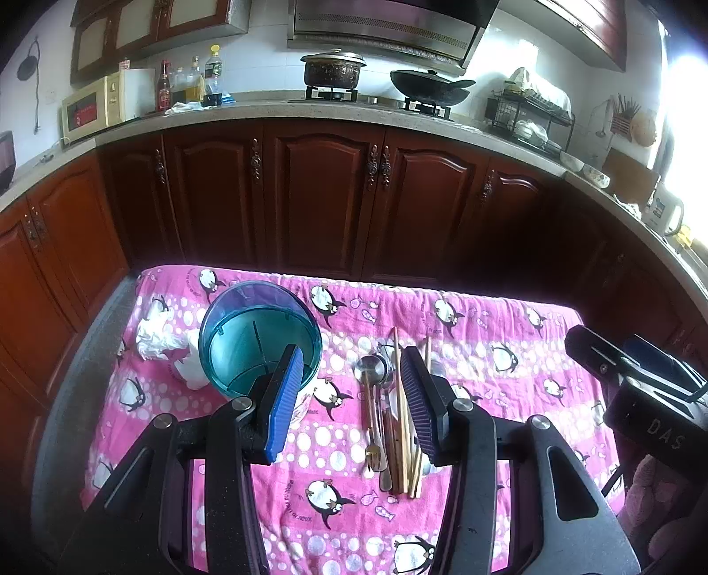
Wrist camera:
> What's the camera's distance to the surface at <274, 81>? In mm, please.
1039 millimeters.
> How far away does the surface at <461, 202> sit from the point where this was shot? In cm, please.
94.4 centimeters.
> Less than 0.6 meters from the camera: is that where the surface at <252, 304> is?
Yes.
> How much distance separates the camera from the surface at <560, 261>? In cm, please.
87.9 centimeters.
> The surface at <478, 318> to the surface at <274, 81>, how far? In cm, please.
139.3 centimeters.
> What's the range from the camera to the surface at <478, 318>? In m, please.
0.417 meters.
